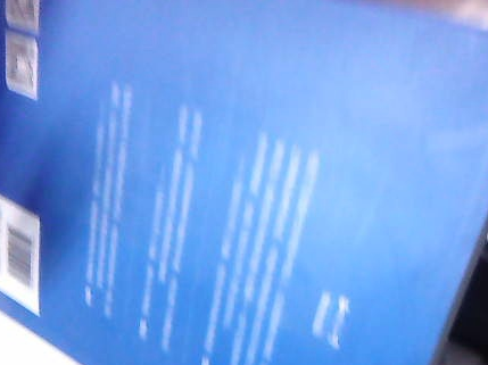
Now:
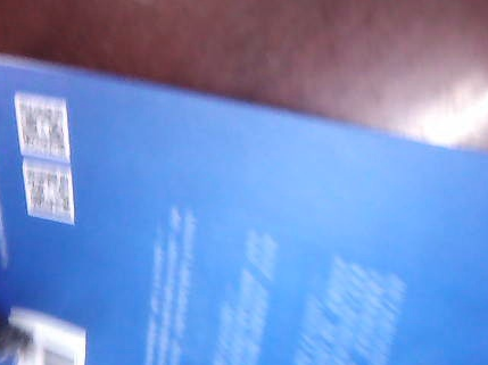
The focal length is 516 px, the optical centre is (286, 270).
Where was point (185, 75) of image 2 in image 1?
out of view
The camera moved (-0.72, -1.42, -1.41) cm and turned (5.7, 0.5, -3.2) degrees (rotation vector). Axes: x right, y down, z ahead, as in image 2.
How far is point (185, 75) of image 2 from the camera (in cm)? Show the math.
In image 1: out of view, so can't triangulate
Depth ≈ 22.2 cm
